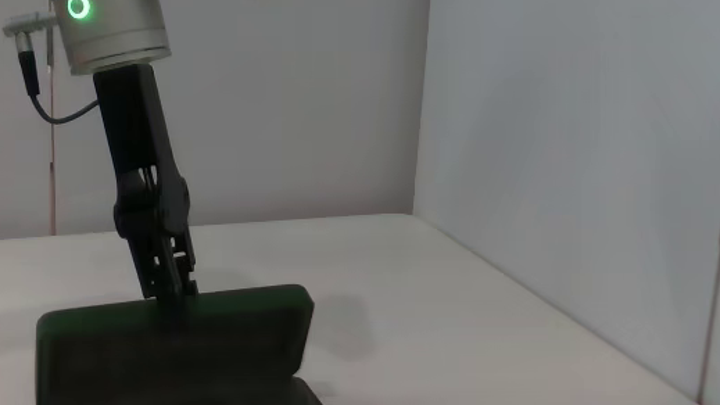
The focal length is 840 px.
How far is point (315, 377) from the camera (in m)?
0.567
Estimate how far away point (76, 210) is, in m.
0.823
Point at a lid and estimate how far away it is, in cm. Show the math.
Pixel: (140, 354)
Edges: (169, 309), (180, 400)
Size in pixels = √((180 − 169)² + (400 − 309)²) = 92 px
Real size ≈ 5.4 cm
Distance from the camera = focal length × real size ÷ size in pixels = 840 × 5.4 ÷ 92 = 49.3 cm
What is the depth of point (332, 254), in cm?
79.4
